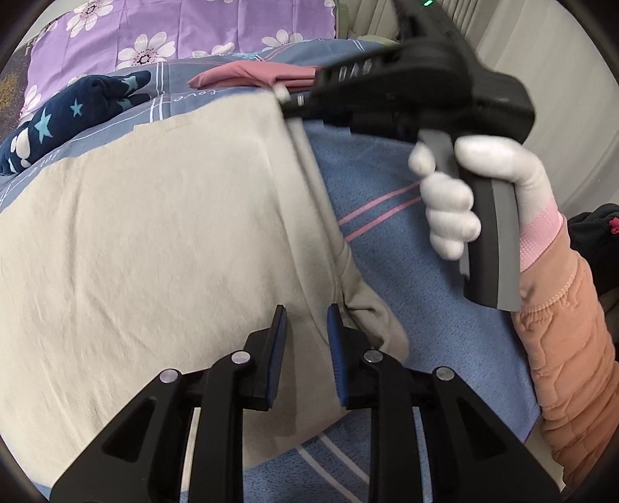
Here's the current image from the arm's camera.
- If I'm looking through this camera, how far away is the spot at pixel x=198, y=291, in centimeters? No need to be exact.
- 12 centimeters
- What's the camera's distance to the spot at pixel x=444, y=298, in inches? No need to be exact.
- 6 inches
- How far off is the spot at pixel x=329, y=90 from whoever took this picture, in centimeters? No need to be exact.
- 11 centimeters
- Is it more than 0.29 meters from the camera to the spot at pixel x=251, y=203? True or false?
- false
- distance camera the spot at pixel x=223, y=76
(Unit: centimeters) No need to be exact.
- 29 centimeters
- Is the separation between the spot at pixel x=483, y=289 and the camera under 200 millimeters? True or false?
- true
